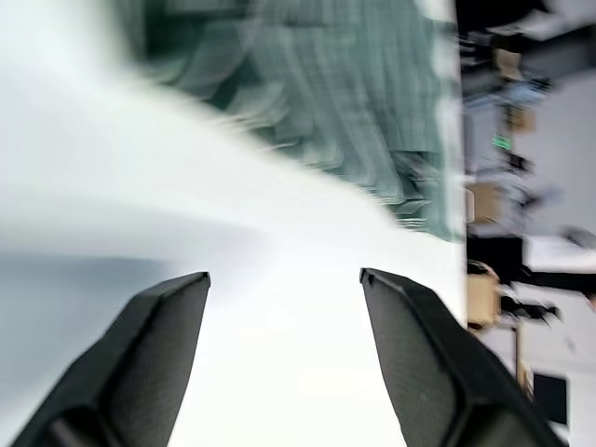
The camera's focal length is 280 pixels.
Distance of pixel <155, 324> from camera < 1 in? no
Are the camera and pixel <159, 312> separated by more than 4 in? no
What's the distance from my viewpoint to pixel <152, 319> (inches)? The depth is 2.5 in.
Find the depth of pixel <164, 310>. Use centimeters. Around 6.9 cm.
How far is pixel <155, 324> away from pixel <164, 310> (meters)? It comes to 0.005 m.
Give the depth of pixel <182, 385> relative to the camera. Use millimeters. Roughly 81 mm from the viewpoint.
